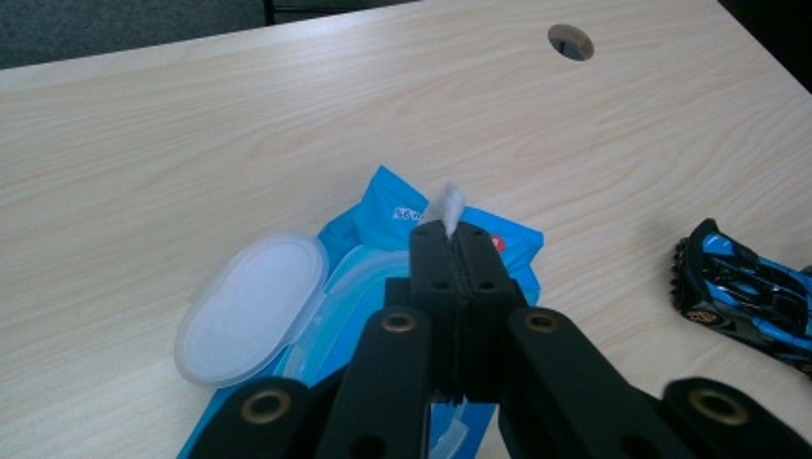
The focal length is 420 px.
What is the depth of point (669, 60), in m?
0.428
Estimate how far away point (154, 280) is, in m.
0.234
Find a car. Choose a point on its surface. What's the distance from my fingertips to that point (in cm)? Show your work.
Where the fingertips would meet: at (441, 257), depth ≈ 11.4 cm
Car: at (740, 293), depth ≈ 28.3 cm
Forward = object depth - fingertip depth = 28.3 - 11.4 = 16.9 cm
Right of the fingertips ≈ 21.9 cm
Down from the fingertips ≈ 3.6 cm
Distance = √(forward² + right² + down²) = √(16.9² + 21.9² + 3.6²) = 27.9 cm
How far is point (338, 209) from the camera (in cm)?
27.6
